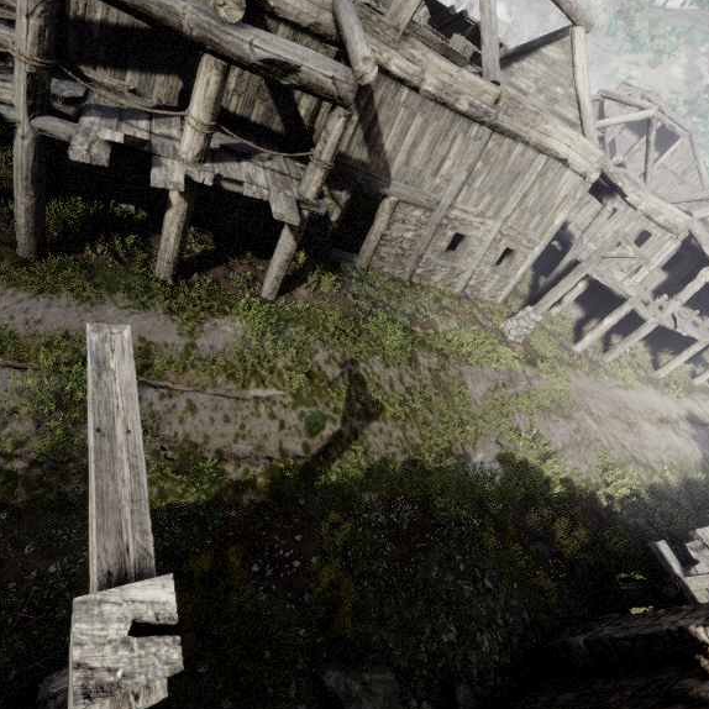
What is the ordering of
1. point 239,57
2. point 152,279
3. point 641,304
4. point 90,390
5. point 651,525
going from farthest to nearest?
point 641,304, point 651,525, point 152,279, point 239,57, point 90,390

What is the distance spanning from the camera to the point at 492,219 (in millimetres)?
12978

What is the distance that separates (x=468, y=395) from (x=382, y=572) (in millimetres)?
5518

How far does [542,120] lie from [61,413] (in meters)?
13.0

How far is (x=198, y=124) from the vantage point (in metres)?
6.66

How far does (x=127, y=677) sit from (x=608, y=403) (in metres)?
17.1

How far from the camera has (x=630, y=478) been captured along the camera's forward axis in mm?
11572

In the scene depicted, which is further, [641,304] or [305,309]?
[641,304]

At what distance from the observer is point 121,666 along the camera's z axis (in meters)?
1.18

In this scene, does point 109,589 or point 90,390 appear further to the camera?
point 90,390

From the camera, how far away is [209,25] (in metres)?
5.79

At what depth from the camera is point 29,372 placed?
5509mm

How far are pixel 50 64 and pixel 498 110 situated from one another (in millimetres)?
9730

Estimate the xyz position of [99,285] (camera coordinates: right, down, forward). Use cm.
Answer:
(-493, -133, 759)

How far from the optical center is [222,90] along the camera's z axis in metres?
6.52

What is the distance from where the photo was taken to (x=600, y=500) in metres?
10.9

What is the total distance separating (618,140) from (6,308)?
44366mm

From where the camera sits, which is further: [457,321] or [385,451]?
[457,321]

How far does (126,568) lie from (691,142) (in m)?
48.4

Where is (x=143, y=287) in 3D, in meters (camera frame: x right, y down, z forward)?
(-4.34, -1.39, 8.10)

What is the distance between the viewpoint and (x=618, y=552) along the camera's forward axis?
9762 mm

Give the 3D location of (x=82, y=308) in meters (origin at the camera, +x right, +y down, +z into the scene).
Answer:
(-4.89, -0.83, 7.06)

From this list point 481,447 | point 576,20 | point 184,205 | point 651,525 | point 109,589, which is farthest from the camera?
point 576,20
